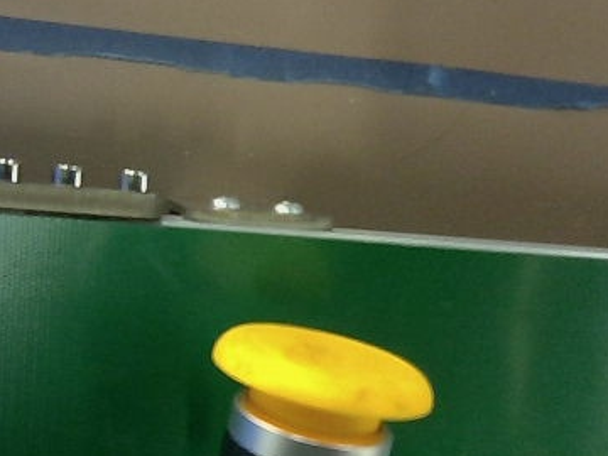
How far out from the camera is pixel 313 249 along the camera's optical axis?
0.617 ft

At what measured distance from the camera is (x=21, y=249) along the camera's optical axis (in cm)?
17.5

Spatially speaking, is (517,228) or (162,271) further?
(517,228)

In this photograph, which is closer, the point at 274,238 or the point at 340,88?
the point at 274,238

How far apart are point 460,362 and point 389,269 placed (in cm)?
3.0

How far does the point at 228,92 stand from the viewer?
256 millimetres

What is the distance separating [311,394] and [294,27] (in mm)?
154

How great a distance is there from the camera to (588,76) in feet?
0.93

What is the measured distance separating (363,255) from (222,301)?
36mm

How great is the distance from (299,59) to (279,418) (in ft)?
0.49

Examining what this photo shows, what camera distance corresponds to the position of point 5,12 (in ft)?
0.78

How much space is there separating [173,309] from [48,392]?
3.6 cm

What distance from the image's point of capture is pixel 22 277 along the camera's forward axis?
176 millimetres

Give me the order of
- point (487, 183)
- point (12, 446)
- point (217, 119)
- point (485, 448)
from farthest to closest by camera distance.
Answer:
point (487, 183)
point (217, 119)
point (485, 448)
point (12, 446)

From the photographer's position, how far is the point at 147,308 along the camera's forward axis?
7.14 inches

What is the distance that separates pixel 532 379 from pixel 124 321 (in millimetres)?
102

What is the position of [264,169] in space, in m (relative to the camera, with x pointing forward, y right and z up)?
(0.260, -0.013, 0.019)

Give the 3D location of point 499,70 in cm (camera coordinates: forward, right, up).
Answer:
(27.7, 6.6, 5.4)

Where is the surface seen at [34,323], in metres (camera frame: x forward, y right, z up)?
(0.177, -0.063, -0.022)

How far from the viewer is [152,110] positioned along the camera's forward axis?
250 millimetres

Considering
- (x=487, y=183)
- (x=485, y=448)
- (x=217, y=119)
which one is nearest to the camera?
(x=485, y=448)

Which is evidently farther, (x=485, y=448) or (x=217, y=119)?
(x=217, y=119)

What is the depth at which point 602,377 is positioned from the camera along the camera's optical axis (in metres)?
0.20
